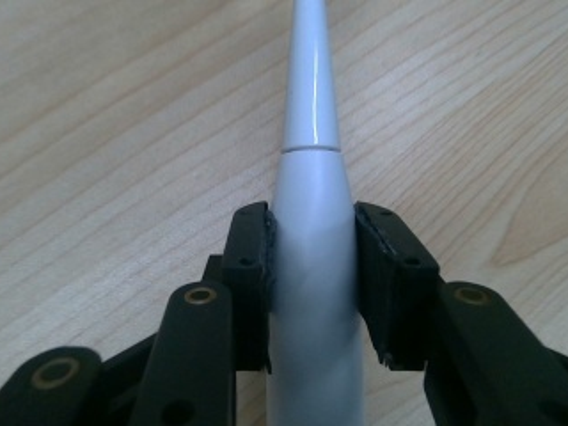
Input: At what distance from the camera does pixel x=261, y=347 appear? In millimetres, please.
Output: 78 millimetres
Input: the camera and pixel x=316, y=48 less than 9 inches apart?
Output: yes
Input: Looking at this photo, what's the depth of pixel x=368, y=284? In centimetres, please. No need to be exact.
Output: 9 centimetres
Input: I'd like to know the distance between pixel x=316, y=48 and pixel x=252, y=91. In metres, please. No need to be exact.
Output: 0.04 metres
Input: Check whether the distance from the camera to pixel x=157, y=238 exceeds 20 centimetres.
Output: no
